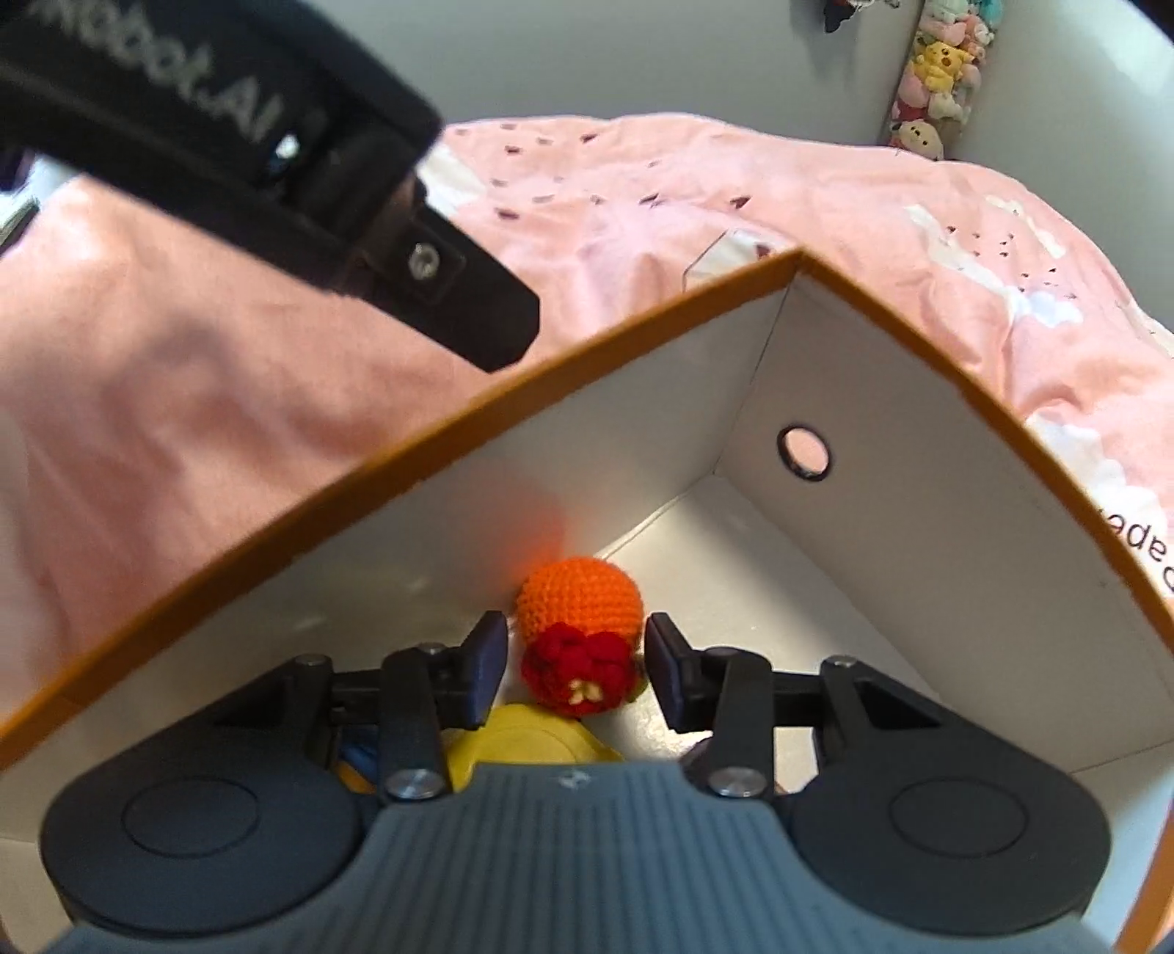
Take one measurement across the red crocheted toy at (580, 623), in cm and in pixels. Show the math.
Physical size ≈ 4.7 cm
Edges: (580, 558), (580, 717)
Size in pixels = 717 - 558 = 159 px
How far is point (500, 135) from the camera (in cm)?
36.4
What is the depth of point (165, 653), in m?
0.080
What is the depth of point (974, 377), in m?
0.117
